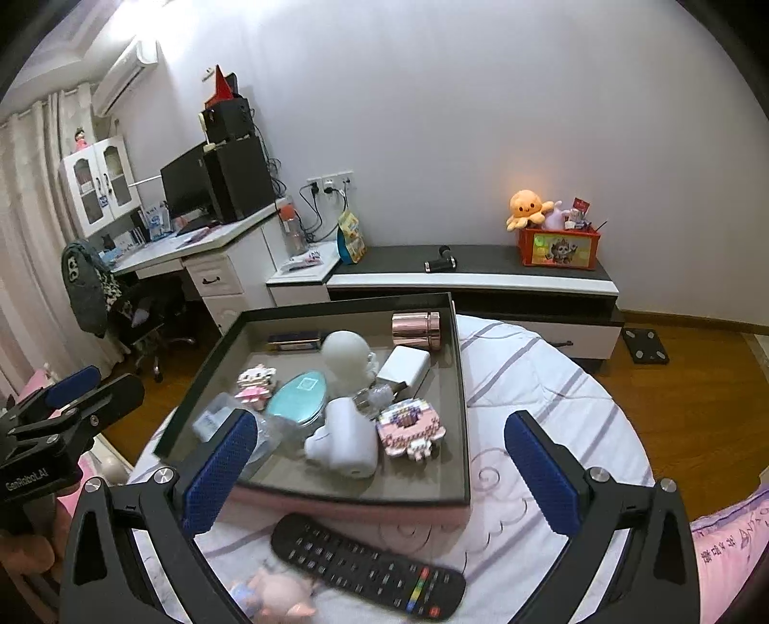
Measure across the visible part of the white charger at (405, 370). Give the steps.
True span ~ 4.1 cm
Edge pixels: (387, 359), (422, 381)
Apparent span = sqrt((422 - 387)**2 + (381 - 359)**2) = 41 px
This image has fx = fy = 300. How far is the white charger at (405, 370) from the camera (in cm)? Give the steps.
Depth = focal length * true span / apparent span = 300 * 4.1 / 41 = 30.0 cm
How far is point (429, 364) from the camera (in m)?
0.30
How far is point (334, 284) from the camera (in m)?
1.17
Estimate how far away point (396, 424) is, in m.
0.23
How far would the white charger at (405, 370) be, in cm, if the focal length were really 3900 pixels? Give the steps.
Depth = focal length * true span / apparent span = 3900 * 4.1 / 41 = 390.0 cm
